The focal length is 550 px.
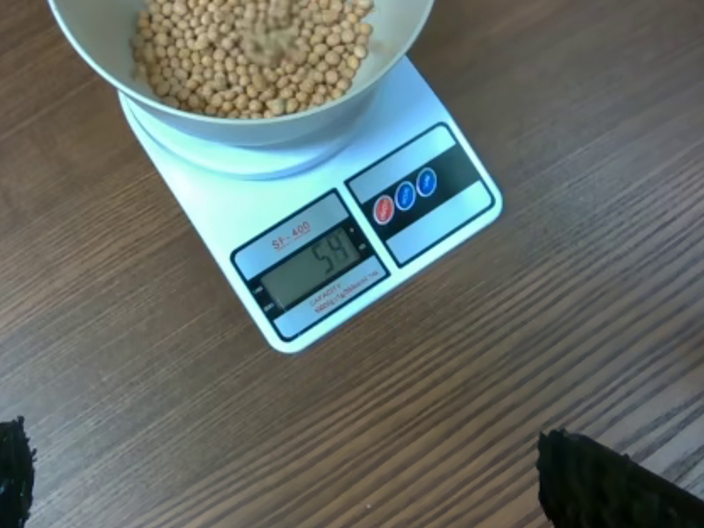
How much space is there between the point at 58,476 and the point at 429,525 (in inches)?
7.70

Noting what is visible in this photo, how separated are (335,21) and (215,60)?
2.47 inches

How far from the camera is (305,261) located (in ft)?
0.945

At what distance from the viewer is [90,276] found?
290mm

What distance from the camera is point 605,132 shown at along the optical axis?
0.349 metres

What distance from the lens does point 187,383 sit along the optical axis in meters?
0.288

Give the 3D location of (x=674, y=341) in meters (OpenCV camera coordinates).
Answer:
(0.184, 0.044, 0.332)

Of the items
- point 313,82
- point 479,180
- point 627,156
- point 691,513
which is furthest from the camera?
point 627,156

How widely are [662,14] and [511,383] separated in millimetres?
258

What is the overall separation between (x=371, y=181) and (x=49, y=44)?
20.9 centimetres

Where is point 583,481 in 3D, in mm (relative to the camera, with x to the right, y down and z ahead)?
(37, 35, 92)

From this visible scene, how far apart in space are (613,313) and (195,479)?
251 mm

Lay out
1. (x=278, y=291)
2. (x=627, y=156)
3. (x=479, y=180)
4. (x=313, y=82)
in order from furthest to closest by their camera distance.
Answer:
1. (x=627, y=156)
2. (x=479, y=180)
3. (x=278, y=291)
4. (x=313, y=82)

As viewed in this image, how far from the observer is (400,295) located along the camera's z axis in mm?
313

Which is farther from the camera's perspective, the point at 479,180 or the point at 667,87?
the point at 667,87

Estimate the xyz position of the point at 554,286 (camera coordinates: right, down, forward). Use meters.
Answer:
(0.115, 0.013, 0.327)

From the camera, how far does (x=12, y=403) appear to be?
0.273 metres

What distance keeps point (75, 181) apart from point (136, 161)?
0.118ft

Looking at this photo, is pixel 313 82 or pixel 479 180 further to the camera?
pixel 479 180

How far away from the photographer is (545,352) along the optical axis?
32.0 cm

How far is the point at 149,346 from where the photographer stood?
28.8 centimetres

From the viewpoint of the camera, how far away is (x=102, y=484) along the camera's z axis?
273mm

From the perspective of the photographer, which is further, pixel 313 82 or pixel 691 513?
pixel 313 82
